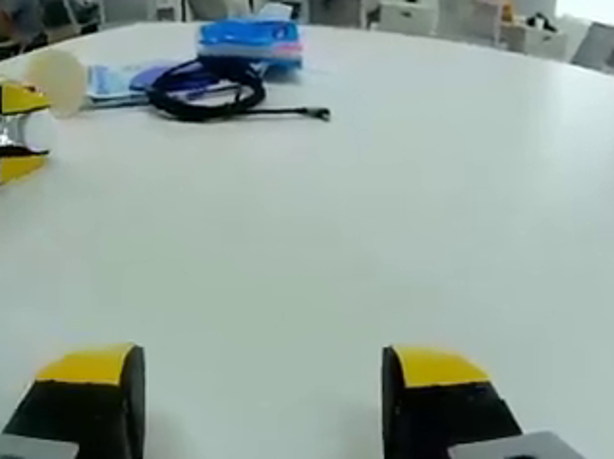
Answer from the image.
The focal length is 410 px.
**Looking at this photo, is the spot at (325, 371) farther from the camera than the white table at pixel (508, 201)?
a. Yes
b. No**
b

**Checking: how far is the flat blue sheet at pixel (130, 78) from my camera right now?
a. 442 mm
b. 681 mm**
a

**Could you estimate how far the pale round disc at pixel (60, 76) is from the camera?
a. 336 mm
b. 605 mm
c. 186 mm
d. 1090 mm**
a

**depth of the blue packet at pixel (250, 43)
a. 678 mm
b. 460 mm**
b

